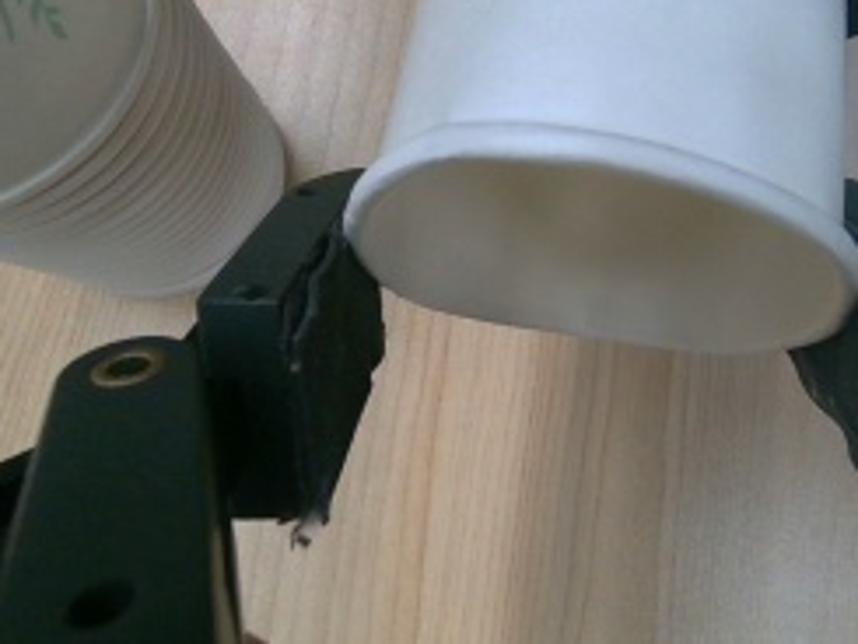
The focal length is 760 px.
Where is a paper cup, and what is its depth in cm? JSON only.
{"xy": [614, 145], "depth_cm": 6.4}
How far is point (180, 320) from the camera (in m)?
0.216
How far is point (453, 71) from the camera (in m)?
0.073
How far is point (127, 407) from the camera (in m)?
0.064
